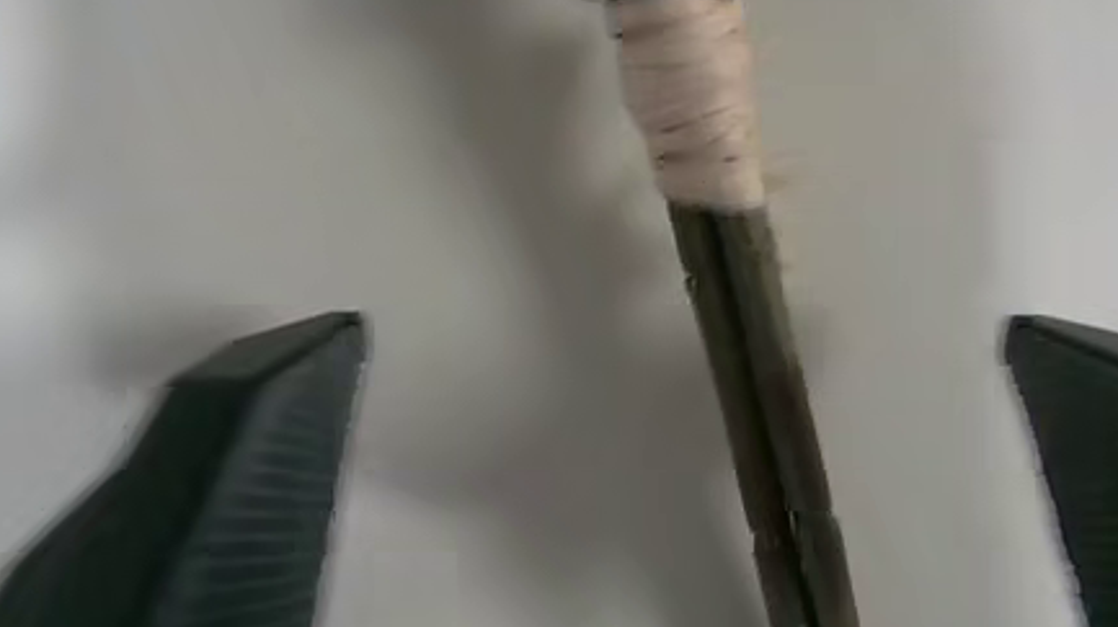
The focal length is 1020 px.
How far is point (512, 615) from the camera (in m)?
0.125
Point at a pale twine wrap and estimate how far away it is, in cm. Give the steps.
Pixel: (688, 96)
Opposite edges: (631, 113), (753, 89)
Span in pixels = sqrt((753 - 631)**2 + (113 - 89)**2) = 124 px
True span ~ 1.3 cm
Depth = focal length * true span / span in pixels = 1020 * 1.3 / 124 = 10.7 cm
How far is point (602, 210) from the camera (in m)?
0.122
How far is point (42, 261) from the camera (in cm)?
12.7
